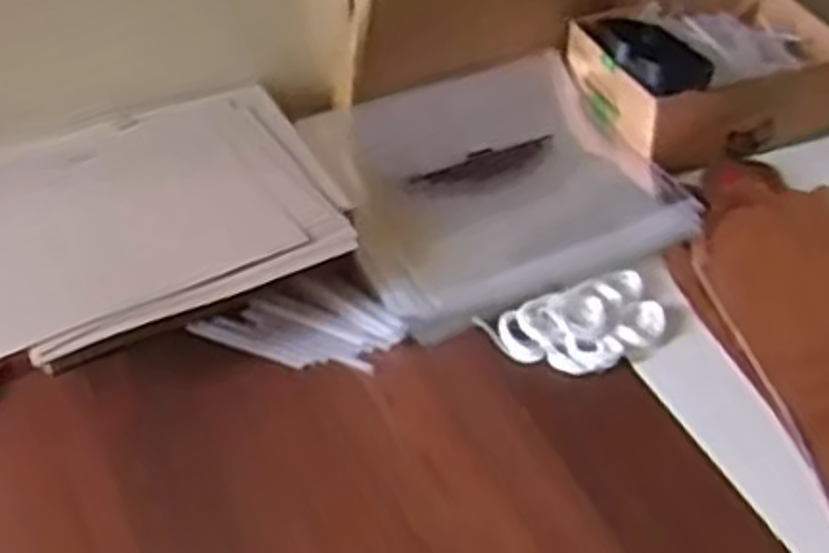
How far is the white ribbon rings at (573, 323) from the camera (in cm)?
66.9
